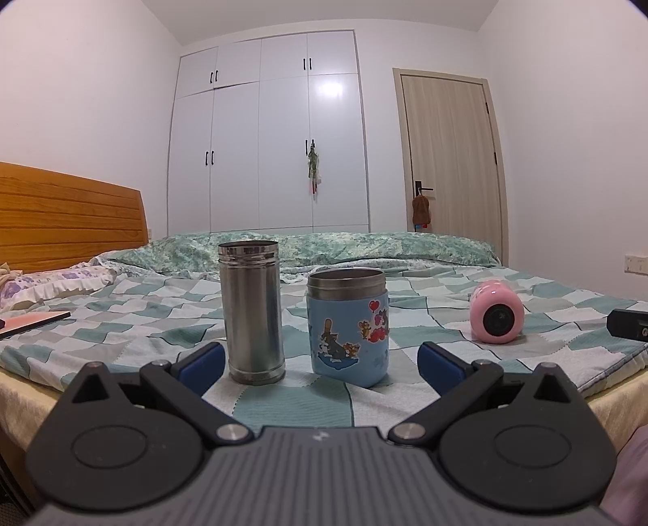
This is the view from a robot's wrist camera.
How far from the camera would you say the wooden headboard near (69, 214) is (meters)? Digits only.
Answer:
1.15
How far from the camera would you say the upright blue cartoon cup near (348, 325) is (meters)? Digits only.
Answer:
0.27
How far from the camera would you say pixel (199, 185) is (meters)? Digits only.
Answer:
2.33
How far from the camera would you say the upright steel cup near (253, 311) is (meters)? Digits only.
Answer:
0.28
